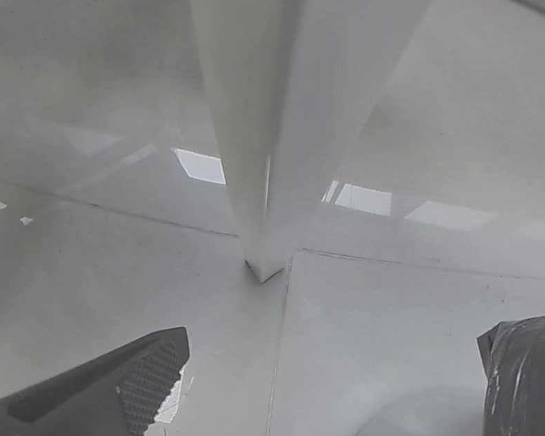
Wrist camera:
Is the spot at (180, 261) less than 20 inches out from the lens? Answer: yes
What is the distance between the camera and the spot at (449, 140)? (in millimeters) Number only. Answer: 355
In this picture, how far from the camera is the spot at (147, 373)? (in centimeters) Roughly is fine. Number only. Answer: 9
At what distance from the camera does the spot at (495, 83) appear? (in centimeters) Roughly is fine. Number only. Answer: 38
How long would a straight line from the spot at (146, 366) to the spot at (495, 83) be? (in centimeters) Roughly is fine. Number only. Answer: 48
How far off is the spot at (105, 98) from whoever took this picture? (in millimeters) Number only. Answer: 338
